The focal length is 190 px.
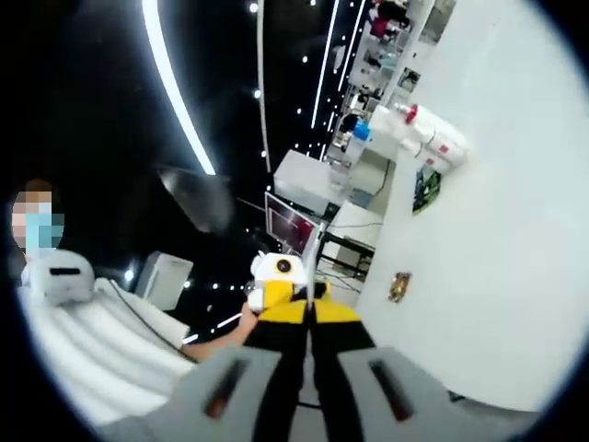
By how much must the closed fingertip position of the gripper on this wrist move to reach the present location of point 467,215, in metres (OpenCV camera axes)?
(0.224, -0.056, 0.080)

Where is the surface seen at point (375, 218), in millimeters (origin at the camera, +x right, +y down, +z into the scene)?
(791, 36, 2106)

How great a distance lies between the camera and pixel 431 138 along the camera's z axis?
253mm

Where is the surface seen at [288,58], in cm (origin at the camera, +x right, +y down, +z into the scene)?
(-36.9, -319.0, 294.2)

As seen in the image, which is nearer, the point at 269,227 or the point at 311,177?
the point at 269,227

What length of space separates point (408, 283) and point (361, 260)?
6.804ft

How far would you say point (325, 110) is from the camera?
17.712ft

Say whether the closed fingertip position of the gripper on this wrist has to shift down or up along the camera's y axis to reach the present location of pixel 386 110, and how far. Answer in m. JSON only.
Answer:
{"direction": "up", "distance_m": 0.249}

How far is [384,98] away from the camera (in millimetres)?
2559

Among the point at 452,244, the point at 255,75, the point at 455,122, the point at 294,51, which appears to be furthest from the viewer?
the point at 294,51

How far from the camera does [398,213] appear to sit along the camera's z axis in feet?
1.673

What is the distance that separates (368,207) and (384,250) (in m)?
3.803

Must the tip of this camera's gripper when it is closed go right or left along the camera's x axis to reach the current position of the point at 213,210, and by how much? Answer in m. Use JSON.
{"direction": "left", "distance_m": 0.419}

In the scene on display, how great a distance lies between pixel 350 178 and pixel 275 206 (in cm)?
327.0

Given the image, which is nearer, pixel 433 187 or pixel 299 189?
pixel 433 187

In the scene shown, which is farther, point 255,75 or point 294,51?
point 294,51

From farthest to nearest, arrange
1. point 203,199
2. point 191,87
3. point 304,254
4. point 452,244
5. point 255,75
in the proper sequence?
point 255,75 → point 191,87 → point 304,254 → point 203,199 → point 452,244

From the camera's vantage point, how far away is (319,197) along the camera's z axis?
464.4 cm

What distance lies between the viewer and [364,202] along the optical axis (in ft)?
14.045

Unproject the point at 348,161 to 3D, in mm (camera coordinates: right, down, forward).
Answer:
(838, -1085, 3716)

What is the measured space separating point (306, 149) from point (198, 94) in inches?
154.82

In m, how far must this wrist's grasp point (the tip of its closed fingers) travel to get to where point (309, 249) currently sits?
0.663

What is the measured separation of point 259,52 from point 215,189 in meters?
2.889

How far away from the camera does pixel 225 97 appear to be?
2.297 meters

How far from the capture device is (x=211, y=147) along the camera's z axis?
266.3cm

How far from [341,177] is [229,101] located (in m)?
2.698

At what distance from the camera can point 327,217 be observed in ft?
17.138
